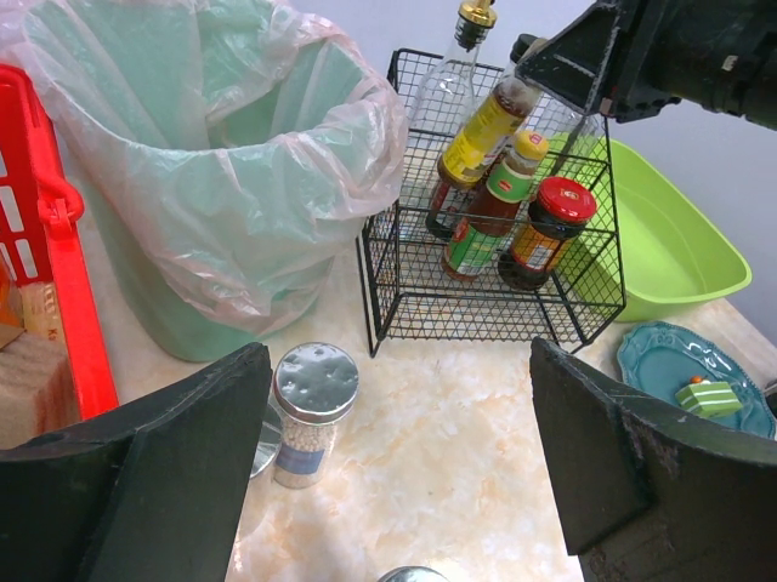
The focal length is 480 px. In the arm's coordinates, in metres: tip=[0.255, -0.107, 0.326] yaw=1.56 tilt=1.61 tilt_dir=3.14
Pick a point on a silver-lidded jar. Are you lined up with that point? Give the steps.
Silver-lidded jar: pixel (317, 376)
Spot straight below the gripper: (307, 575)
Error right in the picture ≈ -0.019 m (measured parallel to the ground, though from here the point appears right of the landing spot)
Error up in the picture ≈ 0.088 m
Picture right, in the arm's axes = (cos(yaw), sin(yaw)) = (cos(1.56), sin(1.56)) = (0.011, 1.000)
Picture up, in the arm's axes = (-sin(yaw), cos(yaw)) = (-1.000, 0.011)
Move = error right * picture right + error up * picture up = -0.019 * (0.011, 1.000) + 0.088 * (-1.000, 0.011) = (-0.088, -0.018) m
New position = tip + move = (0.255, -0.107) + (-0.088, -0.018) = (0.167, -0.125) m
Length of the move = sqrt((-0.088)^2 + (-0.018)^2) = 0.090 m
Lined up (within 0.02 m)? 0.090 >= 0.02, so no
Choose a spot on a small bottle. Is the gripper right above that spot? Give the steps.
Small bottle: pixel (478, 235)
Spot straight below the gripper: (307, 575)
Error right in the picture ≈ 0.134 m
Error up in the picture ≈ 0.309 m
Picture right, in the arm's axes = (cos(yaw), sin(yaw)) = (cos(1.56), sin(1.56)) = (0.011, 1.000)
Picture up, in the arm's axes = (-sin(yaw), cos(yaw)) = (-1.000, 0.011)
Move = error right * picture right + error up * picture up = 0.134 * (0.011, 1.000) + 0.309 * (-1.000, 0.011) = (-0.308, 0.137) m
New position = tip + move = (0.255, -0.107) + (-0.308, 0.137) = (-0.053, 0.030) m
Length of the move = sqrt((-0.308)^2 + 0.137^2) = 0.337 m
Lined up (within 0.02 m)? 0.337 >= 0.02, so no
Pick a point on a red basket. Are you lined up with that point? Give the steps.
Red basket: pixel (50, 205)
Spot straight below the gripper: (307, 575)
Error right in the picture ≈ -0.171 m
Error up in the picture ≈ 0.109 m
Picture right, in the arm's axes = (cos(yaw), sin(yaw)) = (cos(1.56), sin(1.56)) = (0.011, 1.000)
Picture up, in the arm's axes = (-sin(yaw), cos(yaw)) = (-1.000, 0.011)
Move = error right * picture right + error up * picture up = -0.171 * (0.011, 1.000) + 0.109 * (-1.000, 0.011) = (-0.111, -0.170) m
New position = tip + move = (0.255, -0.107) + (-0.111, -0.170) = (0.144, -0.277) m
Length of the move = sqrt((-0.111)^2 + (-0.170)^2) = 0.203 m
Lined up (within 0.02 m)? 0.203 >= 0.02, so no
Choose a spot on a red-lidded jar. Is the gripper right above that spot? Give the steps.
Red-lidded jar: pixel (562, 209)
Spot straight below the gripper: (307, 575)
Error right in the picture ≈ 0.209 m
Error up in the picture ≈ 0.315 m
Picture right, in the arm's axes = (cos(yaw), sin(yaw)) = (cos(1.56), sin(1.56)) = (0.011, 1.000)
Picture up, in the arm's axes = (-sin(yaw), cos(yaw)) = (-1.000, 0.011)
Move = error right * picture right + error up * picture up = 0.209 * (0.011, 1.000) + 0.315 * (-1.000, 0.011) = (-0.313, 0.212) m
New position = tip + move = (0.255, -0.107) + (-0.313, 0.212) = (-0.058, 0.105) m
Length of the move = sqrt((-0.313)^2 + 0.212^2) = 0.378 m
Lined up (within 0.02 m)? 0.378 >= 0.02, so no
